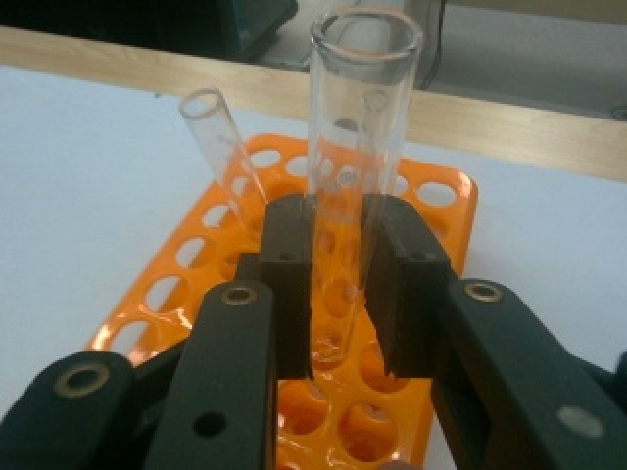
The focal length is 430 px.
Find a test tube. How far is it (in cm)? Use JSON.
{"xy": [202, 106], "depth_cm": 13.7}
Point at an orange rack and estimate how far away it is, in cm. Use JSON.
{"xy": [353, 414], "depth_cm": 13.7}
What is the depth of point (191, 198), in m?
0.279
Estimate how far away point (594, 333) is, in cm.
20.1
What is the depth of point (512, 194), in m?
0.264
